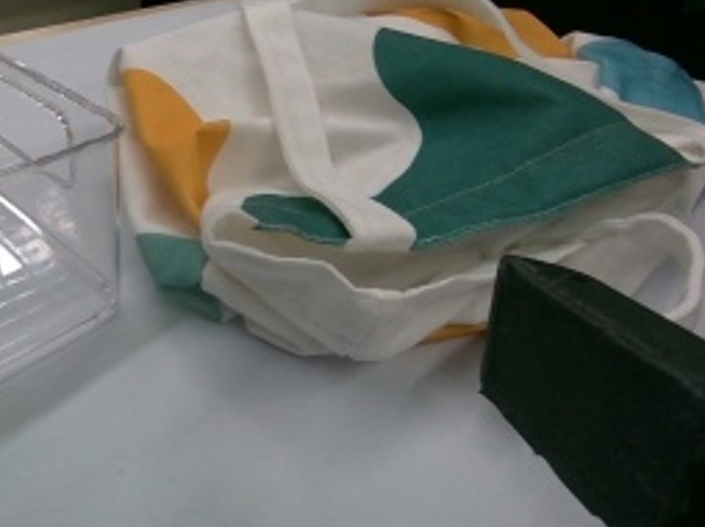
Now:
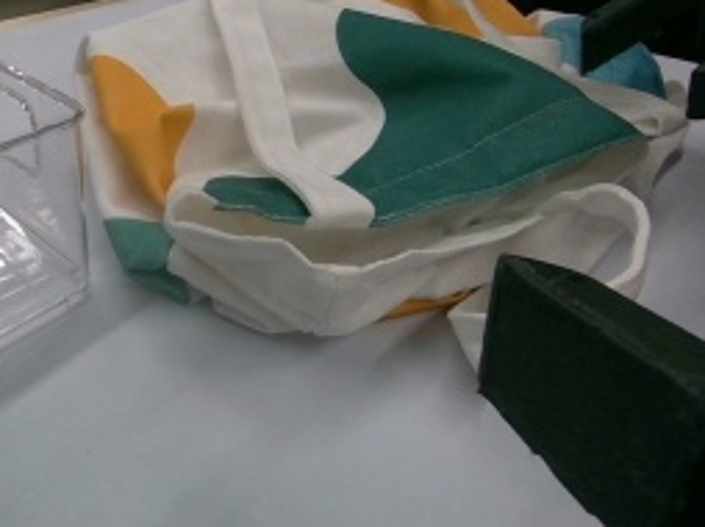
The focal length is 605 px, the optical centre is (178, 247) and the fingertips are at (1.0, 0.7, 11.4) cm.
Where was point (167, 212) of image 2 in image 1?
[206, 230]
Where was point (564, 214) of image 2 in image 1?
[608, 242]
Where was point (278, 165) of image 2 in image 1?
[315, 184]
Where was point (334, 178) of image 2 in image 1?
[371, 199]
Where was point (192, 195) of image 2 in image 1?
[232, 214]
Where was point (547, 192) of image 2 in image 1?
[590, 219]
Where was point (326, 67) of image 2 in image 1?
[362, 86]
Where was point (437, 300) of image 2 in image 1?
[475, 326]
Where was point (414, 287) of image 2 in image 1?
[454, 312]
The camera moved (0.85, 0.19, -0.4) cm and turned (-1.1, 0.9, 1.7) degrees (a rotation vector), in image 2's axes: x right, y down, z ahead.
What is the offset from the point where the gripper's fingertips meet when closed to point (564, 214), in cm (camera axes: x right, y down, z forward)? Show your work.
Same point in image 1: (608, 242)
Lens distortion: small
Corrected for the turn = (608, 242) rotated by (1.1, -0.9, -1.7) degrees = (594, 218)
Shift in x = 594 - 564 = 30 px
Pixels from centre = 594 - 178 = 416 px
Depth = (focal length × move right - pixels from centre × move ahead) / shift = (605 × 0.85 - 416 × (-0.4)) / 30 = (514.25 - (-166.4)) / 30 = 680.65 / 30 = 22.7 cm
Right of the camera ≈ 14.7 cm
Down from the camera ≈ -1.2 cm
Offset = (right, down, depth) - fingertips = (14.7, -1.2, 22.7) - (1.0, 0.7, 11.4) = (13.7, -1.9, 11.3) cm
Between the fingers? no
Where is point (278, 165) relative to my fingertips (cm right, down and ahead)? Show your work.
Same point in image 1: (315, 184)
Lens distortion: small
Corrected for the turn = (315, 184) rotated by (1.1, -0.9, -1.7) degrees = (303, 169)
Shift in x = 303 - 278 = 25 px
Pixels from centre = 303 - 178 = 125 px
Depth = (focal length × move right - pixels from centre × move ahead) / shift = (605 × 0.85 - 125 × (-0.4)) / 25 = (514.25 - (-50)) / 25 = 564.25 / 25 = 22.6 cm
Right of the camera = (x - centre x) × depth / focal length = (278 - 178) × 22.6 / 605 = 3.7 cm
Down from the camera = (y - centre y) × depth / focal length = (165 - 247) × 22.6 / 605 = -3.1 cm
Offset = (right, down, depth) - fingertips = (3.7, -3.1, 22.6) - (1.0, 0.7, 11.4) = (2.7, -3.8, 11.2) cm
Between the fingers? no
